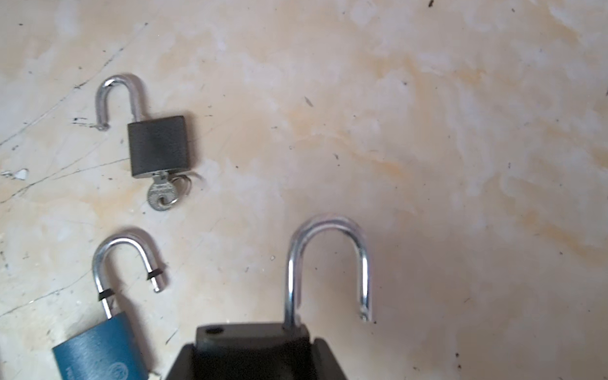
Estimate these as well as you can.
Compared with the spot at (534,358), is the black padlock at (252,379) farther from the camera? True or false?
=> False.
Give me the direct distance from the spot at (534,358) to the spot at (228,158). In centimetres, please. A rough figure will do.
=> 19 cm.
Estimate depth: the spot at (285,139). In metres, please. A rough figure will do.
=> 0.19 m.
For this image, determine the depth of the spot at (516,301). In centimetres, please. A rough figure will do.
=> 20 cm.
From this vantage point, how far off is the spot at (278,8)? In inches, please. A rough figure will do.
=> 8 in.
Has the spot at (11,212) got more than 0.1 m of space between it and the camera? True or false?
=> True.
